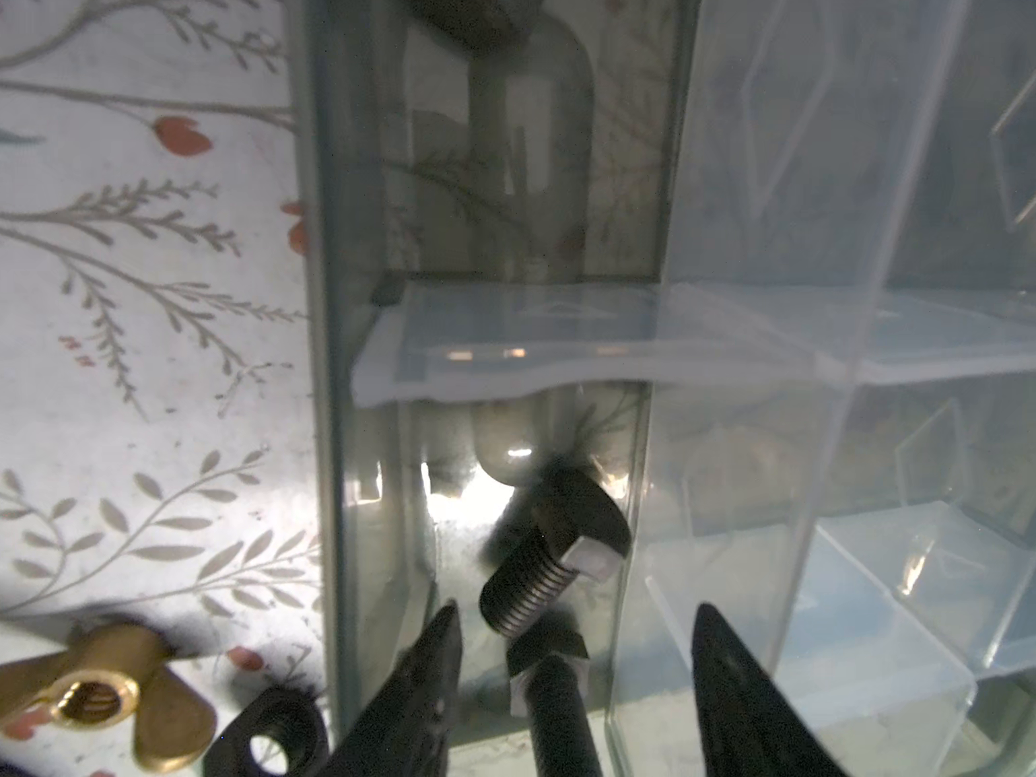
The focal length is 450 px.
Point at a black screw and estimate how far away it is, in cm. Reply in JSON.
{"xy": [577, 543], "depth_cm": 10.0}
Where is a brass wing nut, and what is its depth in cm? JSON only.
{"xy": [97, 683], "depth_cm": 10.2}
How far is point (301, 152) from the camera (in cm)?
8.6
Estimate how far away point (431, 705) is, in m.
0.076
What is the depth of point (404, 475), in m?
0.113
